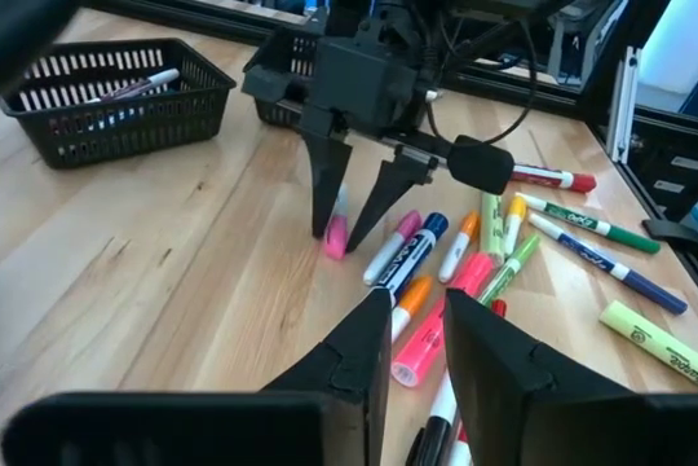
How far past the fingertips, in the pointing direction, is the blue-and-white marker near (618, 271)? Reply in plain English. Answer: I'd say 20.8 cm.
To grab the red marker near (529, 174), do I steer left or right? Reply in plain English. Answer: For the red marker near (529, 174), it's right.
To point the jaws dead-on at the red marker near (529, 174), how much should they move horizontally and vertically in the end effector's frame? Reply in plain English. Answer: Aligning the claw with the red marker near (529, 174) in the end effector's frame takes 13.6 cm to the right and 2.8 cm down.
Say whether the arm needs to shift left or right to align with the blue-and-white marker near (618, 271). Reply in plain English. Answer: Pretty sure it's right.
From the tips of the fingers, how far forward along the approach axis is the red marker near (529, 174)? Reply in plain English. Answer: About 31.8 cm.
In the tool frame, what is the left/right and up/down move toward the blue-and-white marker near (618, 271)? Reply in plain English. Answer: Go 17.9 cm to the right and 8.4 cm down.
